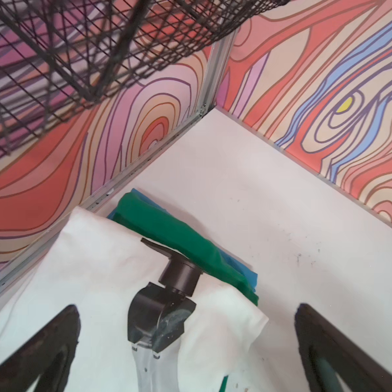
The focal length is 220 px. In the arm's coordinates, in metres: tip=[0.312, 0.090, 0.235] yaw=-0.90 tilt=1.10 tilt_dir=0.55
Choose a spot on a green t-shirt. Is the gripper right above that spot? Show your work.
Green t-shirt: at (170, 232)
Going straight down, the gripper lands at: (150, 342)
Gap right in the image ≈ 0.019 m
Gap up in the image ≈ 0.118 m
Image right, in the arm's axes = (cos(yaw), sin(yaw)) = (cos(-0.90), sin(-0.90)) = (0.622, -0.783)
Image up, in the arm's axes = (-sin(yaw), cos(yaw)) = (0.783, 0.622)
Move = gap right × image right + gap up × image up = 0.019 × (0.622, -0.783) + 0.118 × (0.783, 0.622) = (0.104, 0.059) m
Goal = tip + move = (0.312, 0.090) + (0.104, 0.059) = (0.416, 0.149) m
Distance to move = √(0.104² + 0.059²) = 0.120 m
Lined up (within 0.02 m)? 0.120 ≥ 0.02, so no
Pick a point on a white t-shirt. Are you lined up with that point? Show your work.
White t-shirt: at (88, 272)
Going straight down, the gripper lands at: (150, 342)
Gap right in the image ≈ -0.068 m
Gap up in the image ≈ 0.059 m
Image right, in the arm's axes = (cos(yaw), sin(yaw)) = (cos(-0.90), sin(-0.90)) = (0.622, -0.783)
Image up, in the arm's axes = (-sin(yaw), cos(yaw)) = (0.783, 0.622)
Move = gap right × image right + gap up × image up = -0.068 × (0.622, -0.783) + 0.059 × (0.783, 0.622) = (0.004, 0.090) m
Goal = tip + move = (0.312, 0.090) + (0.004, 0.090) = (0.316, 0.180) m
Distance to move = √(0.004² + 0.090²) = 0.090 m
Lined up (within 0.02 m)? 0.090 ≥ 0.02, so no
